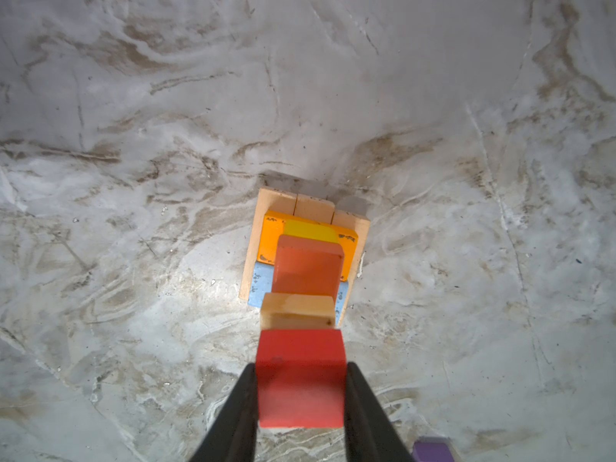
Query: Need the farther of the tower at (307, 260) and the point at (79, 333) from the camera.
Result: The point at (79, 333)
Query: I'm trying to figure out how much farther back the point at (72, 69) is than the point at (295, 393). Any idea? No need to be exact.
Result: 3 inches
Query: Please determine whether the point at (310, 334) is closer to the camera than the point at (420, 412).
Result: Yes
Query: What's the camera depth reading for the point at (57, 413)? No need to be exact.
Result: 9 inches
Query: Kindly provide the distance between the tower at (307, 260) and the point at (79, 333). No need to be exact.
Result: 8 inches
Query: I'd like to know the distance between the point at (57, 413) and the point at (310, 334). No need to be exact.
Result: 11 inches
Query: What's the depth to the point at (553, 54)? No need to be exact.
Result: 6 inches
